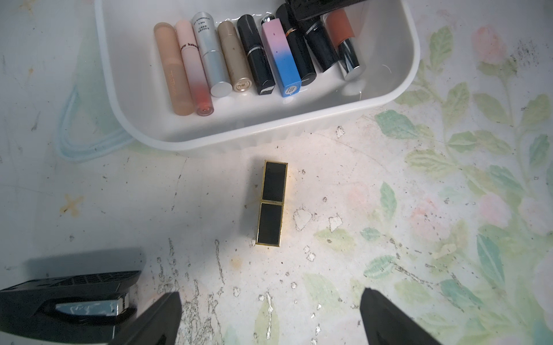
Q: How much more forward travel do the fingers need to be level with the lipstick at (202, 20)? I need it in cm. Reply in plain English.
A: About 18.1 centimetres, forward only.
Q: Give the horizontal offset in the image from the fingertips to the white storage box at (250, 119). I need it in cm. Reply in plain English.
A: 2.1 centimetres to the left, more or less.
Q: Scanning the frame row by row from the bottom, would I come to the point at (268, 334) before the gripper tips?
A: Yes.
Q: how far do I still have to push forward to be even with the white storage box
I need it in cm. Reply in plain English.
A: 15.5 centimetres.
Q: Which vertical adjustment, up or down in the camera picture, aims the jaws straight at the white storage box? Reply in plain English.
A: Direction: up.
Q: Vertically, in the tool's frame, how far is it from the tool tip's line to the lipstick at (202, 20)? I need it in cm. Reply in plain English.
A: Roughly 13.8 centimetres up.
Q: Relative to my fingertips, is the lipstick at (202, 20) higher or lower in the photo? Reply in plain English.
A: The lipstick at (202, 20) is higher in the photo.
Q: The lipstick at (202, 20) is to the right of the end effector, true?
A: no
